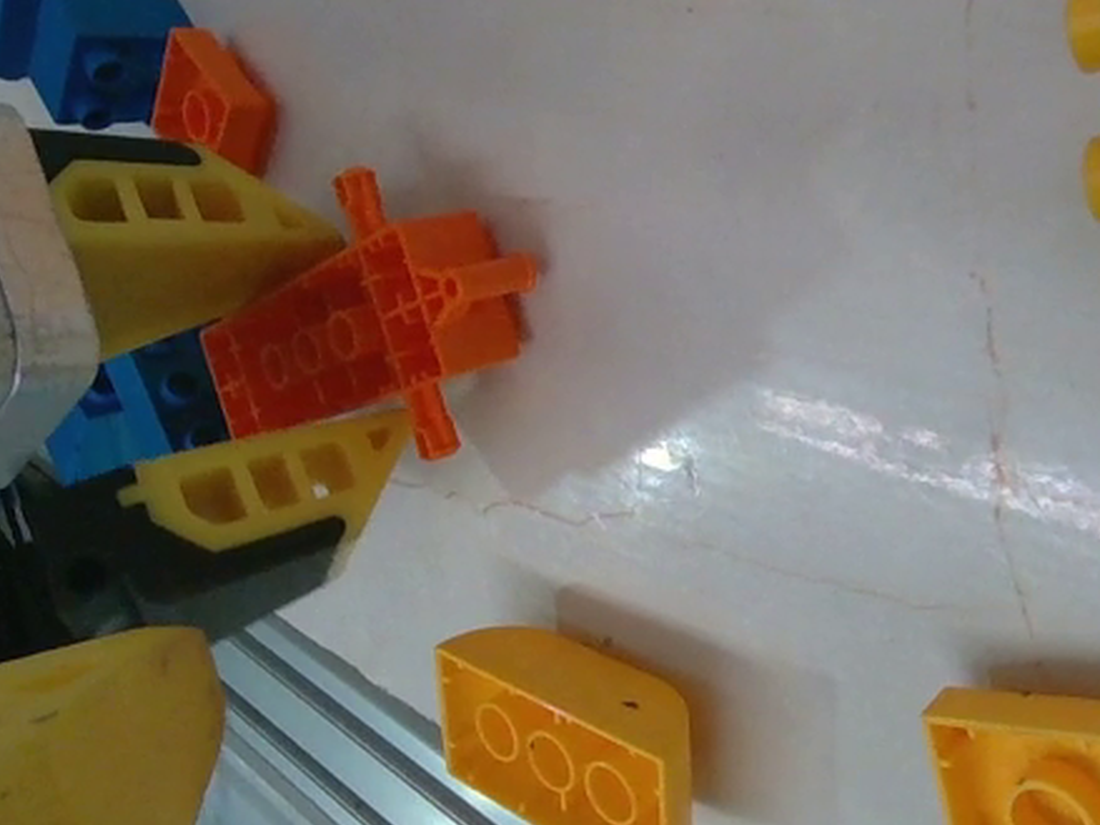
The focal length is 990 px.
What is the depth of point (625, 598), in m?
0.20
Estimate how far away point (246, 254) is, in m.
0.21
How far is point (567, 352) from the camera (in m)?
0.20
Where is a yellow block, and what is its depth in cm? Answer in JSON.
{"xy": [560, 730], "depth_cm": 19.1}
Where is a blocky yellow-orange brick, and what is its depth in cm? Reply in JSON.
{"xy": [1061, 803], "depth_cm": 13.9}
